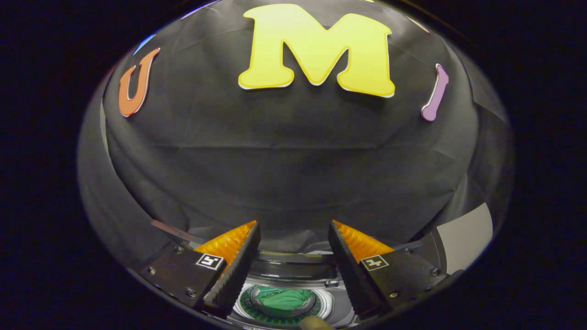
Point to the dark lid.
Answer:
(293, 268)

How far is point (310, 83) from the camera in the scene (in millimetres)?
284

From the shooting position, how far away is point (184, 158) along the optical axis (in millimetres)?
400

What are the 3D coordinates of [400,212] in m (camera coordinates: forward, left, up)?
(0.672, -0.607, -0.309)

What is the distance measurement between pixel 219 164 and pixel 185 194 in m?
0.33

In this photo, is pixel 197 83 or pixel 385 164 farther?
pixel 385 164

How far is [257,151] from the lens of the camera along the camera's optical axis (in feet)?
1.32

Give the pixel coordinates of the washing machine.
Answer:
(337,300)

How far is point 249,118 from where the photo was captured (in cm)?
33.7

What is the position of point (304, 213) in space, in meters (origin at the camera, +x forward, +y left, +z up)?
(0.629, -0.032, -0.238)

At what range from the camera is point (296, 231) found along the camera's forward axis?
75.1cm

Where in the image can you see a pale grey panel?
(465, 236)

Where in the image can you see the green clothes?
(282,299)

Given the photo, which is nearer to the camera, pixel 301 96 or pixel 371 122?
pixel 301 96

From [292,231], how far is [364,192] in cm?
46.1

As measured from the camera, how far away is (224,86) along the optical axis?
10.76 inches

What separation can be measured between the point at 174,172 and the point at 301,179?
50.6cm

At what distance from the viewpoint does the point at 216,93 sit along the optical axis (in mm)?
281

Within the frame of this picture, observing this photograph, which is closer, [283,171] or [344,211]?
[283,171]

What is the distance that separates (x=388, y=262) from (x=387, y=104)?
16.57 inches

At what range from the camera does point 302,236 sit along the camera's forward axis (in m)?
0.76
